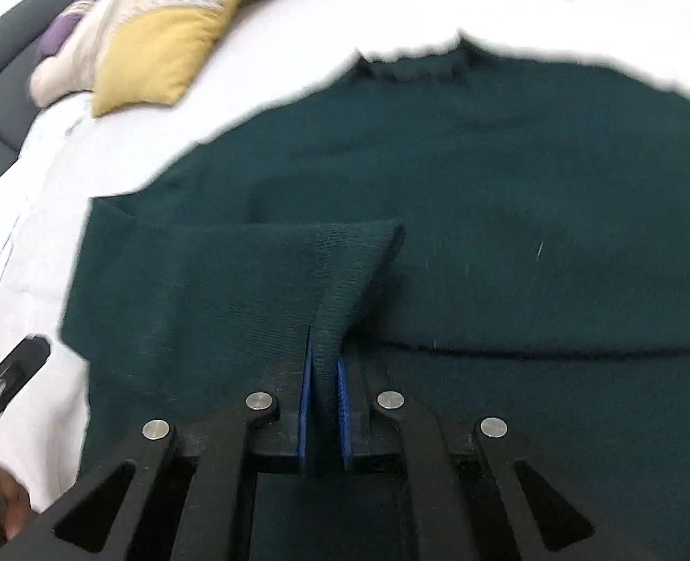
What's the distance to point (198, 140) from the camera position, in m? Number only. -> 0.279
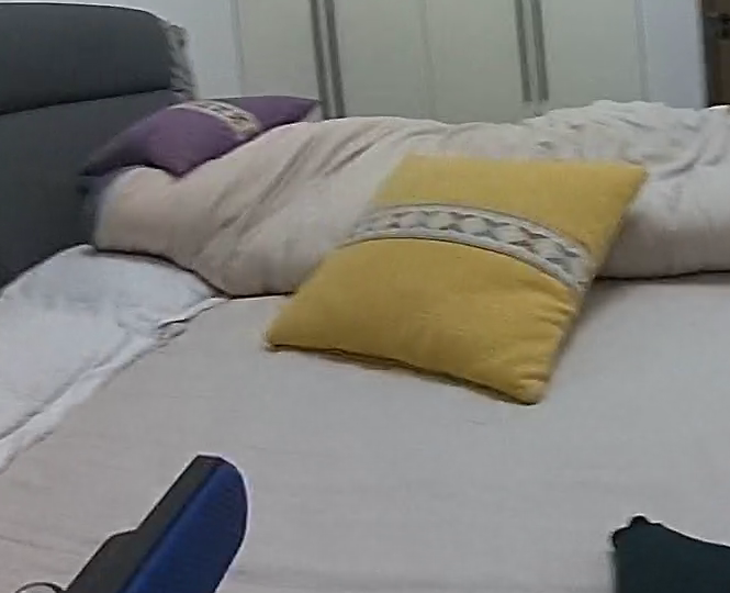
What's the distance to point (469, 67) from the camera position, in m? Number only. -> 2.281
